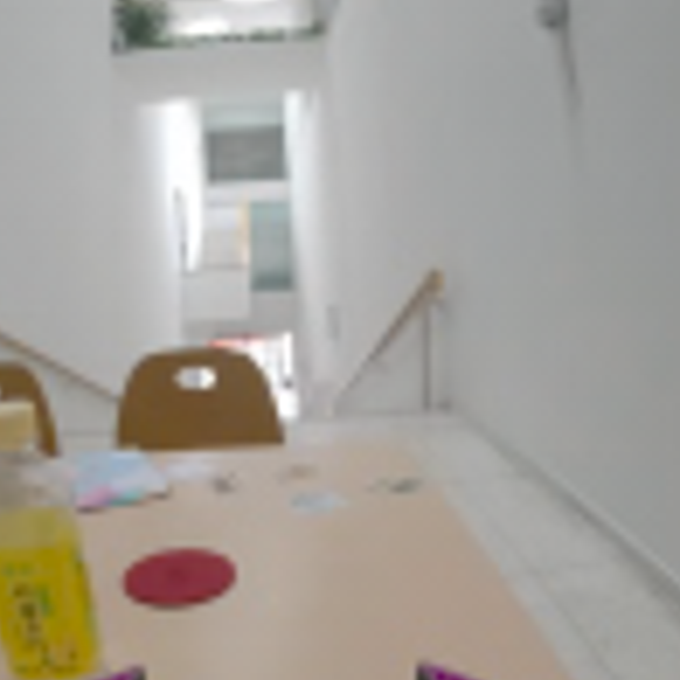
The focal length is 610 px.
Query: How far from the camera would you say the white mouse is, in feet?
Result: I don't see any white mouse in this image.
Query: Which lies at the greater depth: the spot at 447,204 or the spot at 38,322?
Result: The spot at 38,322
Query: Point to a yellow container.
Result: 38,586
Query: Is the gap between the camera and the spot at 149,426 smaller than 3 feet?
Result: No
